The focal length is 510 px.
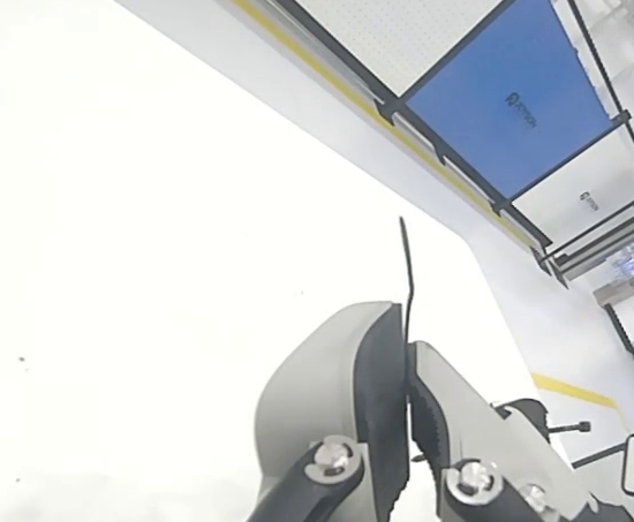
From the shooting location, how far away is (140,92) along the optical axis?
36.6 centimetres

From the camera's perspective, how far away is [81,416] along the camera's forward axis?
22.4 centimetres

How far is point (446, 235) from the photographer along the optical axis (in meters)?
0.685

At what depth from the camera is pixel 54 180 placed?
0.917 ft

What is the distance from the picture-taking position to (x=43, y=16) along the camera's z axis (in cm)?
33.7

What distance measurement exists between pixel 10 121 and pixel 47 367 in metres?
0.125

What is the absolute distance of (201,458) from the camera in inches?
9.90

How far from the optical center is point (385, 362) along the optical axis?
10.8 cm

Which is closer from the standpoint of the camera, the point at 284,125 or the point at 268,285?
the point at 268,285

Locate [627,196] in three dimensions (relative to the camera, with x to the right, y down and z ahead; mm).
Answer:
(2084, -413, 3163)

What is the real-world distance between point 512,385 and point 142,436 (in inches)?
18.58

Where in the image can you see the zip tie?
[412, 289]

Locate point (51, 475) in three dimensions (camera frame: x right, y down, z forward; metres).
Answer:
(-0.097, 0.083, 0.203)

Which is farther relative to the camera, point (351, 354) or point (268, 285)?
point (268, 285)

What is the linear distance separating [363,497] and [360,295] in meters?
0.358

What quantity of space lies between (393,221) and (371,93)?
6.091ft

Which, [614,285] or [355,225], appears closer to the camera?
[355,225]

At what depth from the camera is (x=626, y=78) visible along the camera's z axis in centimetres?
398.7
